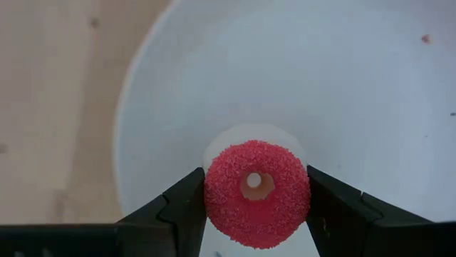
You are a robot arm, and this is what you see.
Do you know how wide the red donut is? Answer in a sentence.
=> Width-wise, the red donut comes in at 42 millimetres.
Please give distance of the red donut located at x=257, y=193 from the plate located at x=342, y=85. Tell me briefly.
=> Straight-line distance, the red donut to the plate: 75 millimetres.
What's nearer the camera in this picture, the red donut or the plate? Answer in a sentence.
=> Of the red donut and the plate, the one in front from the camera's view is the red donut.
